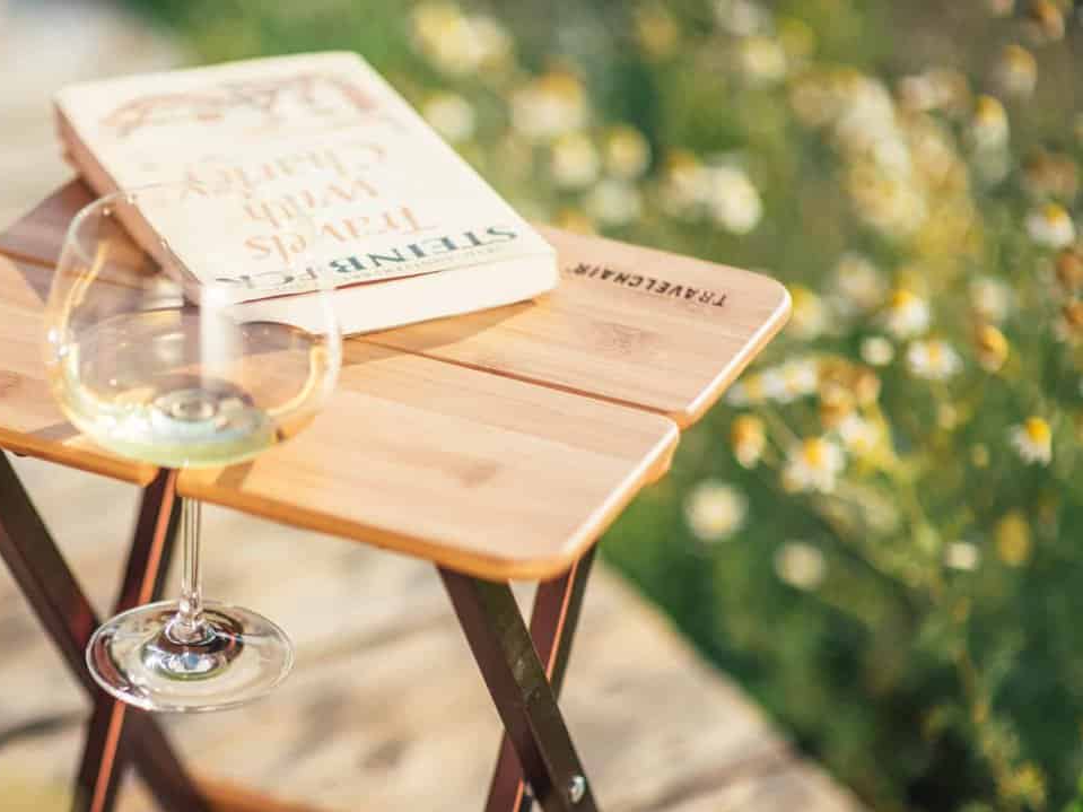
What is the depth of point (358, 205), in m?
1.588
